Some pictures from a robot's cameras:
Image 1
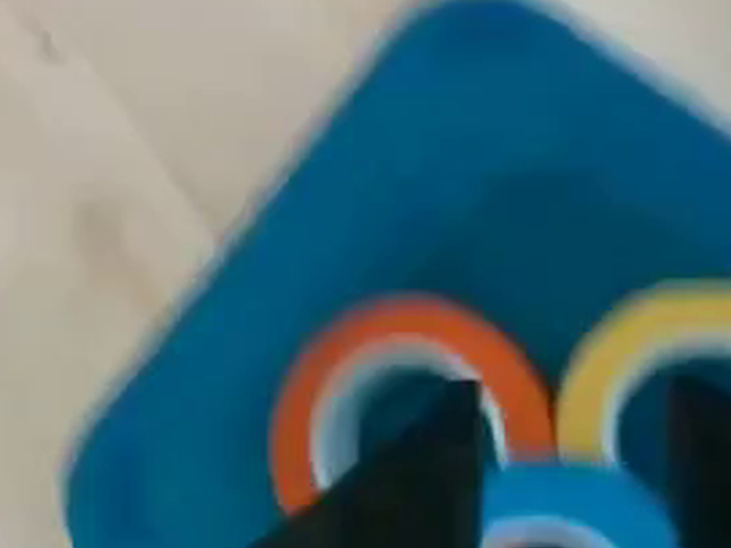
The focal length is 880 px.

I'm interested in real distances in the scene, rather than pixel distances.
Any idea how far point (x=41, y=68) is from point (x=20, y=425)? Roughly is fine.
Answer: 4 inches
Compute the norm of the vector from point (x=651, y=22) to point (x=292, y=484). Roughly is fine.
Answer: 6 inches
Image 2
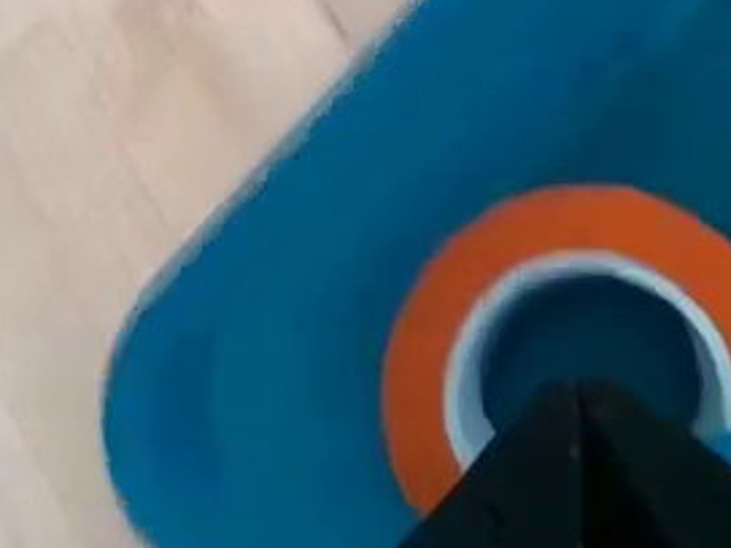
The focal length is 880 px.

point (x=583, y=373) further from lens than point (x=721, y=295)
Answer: yes
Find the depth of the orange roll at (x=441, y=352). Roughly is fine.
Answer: 5 inches
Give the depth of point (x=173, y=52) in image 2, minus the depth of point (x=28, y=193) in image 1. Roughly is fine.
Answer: -3 inches
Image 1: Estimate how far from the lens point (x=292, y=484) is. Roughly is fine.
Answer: 7 inches
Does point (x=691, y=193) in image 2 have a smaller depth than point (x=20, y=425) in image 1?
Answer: yes
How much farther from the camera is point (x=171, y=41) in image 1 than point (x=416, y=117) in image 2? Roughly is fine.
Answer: 4 inches
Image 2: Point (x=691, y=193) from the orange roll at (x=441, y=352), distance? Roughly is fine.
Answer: 2 inches
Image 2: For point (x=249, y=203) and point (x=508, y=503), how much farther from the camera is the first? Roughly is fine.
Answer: 4 inches
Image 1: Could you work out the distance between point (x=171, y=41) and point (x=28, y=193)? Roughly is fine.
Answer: 2 inches
